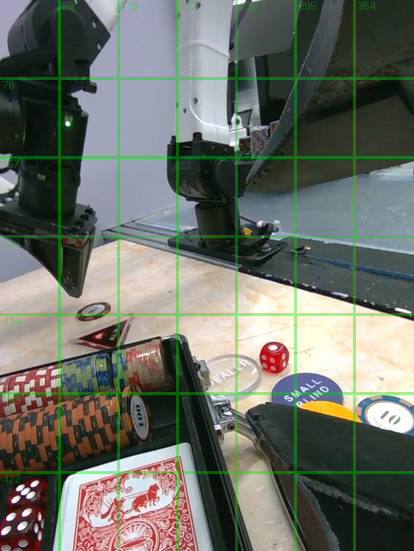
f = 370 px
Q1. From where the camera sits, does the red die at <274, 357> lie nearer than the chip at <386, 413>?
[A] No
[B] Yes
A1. A

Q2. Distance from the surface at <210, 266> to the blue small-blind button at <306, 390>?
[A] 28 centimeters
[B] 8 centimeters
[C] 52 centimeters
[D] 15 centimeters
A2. A

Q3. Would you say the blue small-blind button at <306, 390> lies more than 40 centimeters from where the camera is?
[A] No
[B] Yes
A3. A

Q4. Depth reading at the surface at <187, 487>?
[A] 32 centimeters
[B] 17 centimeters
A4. B

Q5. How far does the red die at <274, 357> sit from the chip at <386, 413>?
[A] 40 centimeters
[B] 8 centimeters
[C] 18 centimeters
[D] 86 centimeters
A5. B

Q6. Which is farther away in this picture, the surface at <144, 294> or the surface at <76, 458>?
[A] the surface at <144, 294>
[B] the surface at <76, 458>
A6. A

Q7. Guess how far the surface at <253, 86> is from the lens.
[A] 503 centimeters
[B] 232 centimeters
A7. A

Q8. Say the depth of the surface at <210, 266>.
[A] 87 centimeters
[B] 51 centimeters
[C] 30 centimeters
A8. B

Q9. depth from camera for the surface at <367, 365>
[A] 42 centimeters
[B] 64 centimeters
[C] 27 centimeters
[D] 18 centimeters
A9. C

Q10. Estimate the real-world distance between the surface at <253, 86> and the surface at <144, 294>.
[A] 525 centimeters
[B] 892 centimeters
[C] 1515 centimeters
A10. A

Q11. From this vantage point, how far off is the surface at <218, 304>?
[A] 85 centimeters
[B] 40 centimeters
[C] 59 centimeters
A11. B

